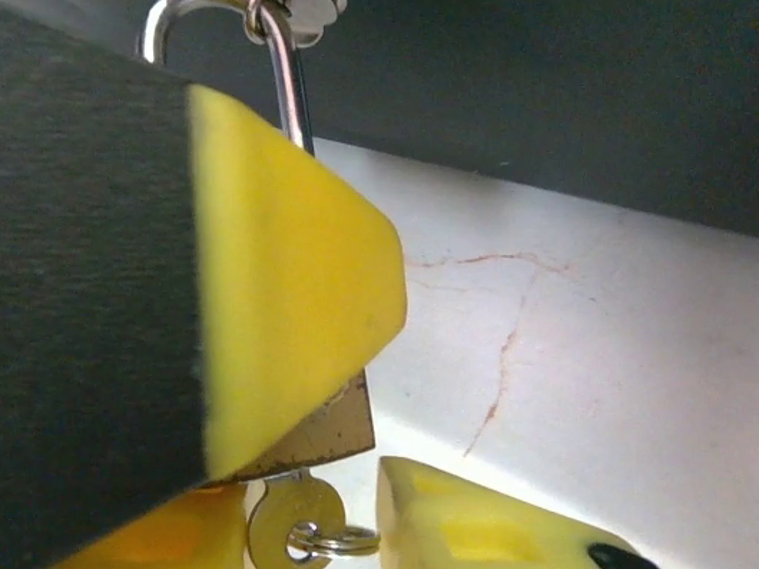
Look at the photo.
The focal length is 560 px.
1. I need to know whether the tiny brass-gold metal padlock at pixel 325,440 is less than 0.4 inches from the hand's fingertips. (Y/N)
N
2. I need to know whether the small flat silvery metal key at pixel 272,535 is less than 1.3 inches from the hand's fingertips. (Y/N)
Y
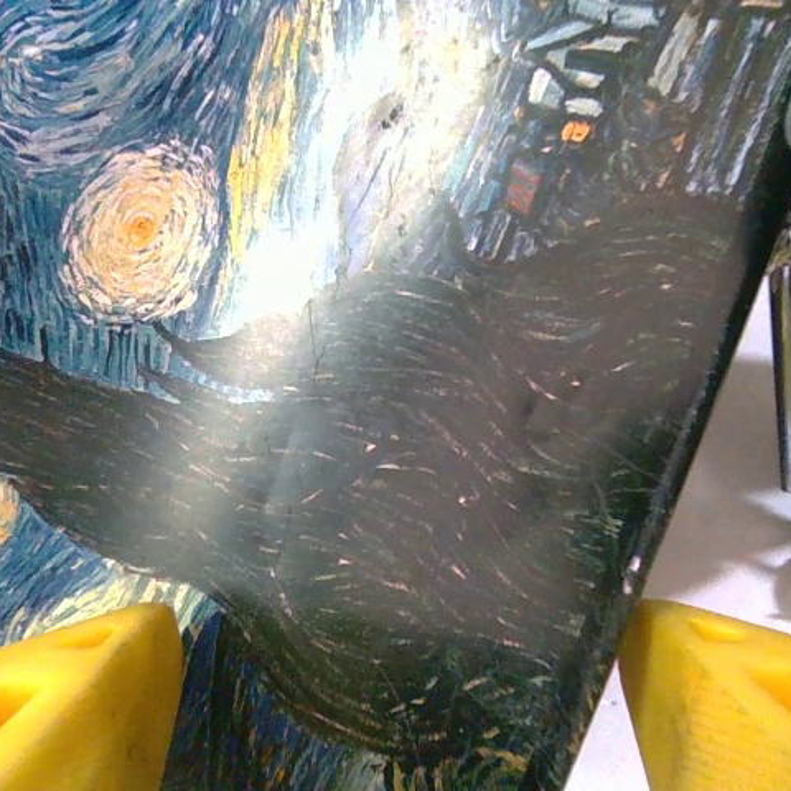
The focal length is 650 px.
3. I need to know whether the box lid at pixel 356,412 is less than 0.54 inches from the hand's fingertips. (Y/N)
N
